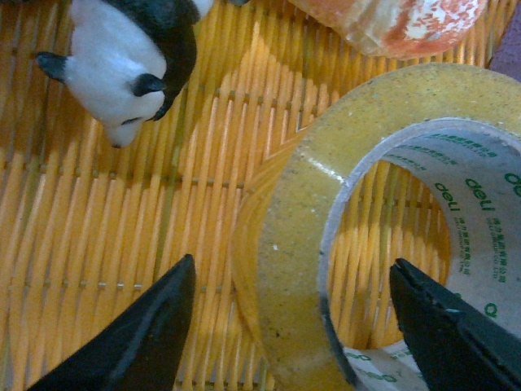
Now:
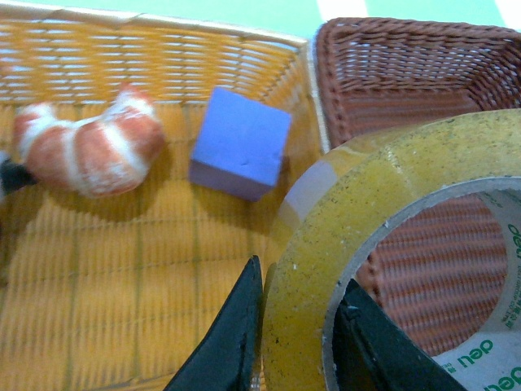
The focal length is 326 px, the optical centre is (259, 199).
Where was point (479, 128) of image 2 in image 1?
moved
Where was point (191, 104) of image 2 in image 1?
out of view
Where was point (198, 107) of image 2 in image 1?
out of view
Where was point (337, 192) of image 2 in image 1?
moved
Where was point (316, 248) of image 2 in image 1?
moved
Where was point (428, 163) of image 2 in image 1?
moved
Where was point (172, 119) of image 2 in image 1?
out of view
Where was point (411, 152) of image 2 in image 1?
moved
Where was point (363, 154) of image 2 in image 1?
moved
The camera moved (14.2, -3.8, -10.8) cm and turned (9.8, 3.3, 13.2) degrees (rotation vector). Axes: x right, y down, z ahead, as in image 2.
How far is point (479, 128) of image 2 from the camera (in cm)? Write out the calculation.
Same point in image 1: it moved, so can't triangulate
Depth by eye ≈ 7.1 cm
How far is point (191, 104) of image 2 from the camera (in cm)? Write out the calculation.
Same point in image 1: out of view, so can't triangulate
Depth by eye ≈ 28.8 cm
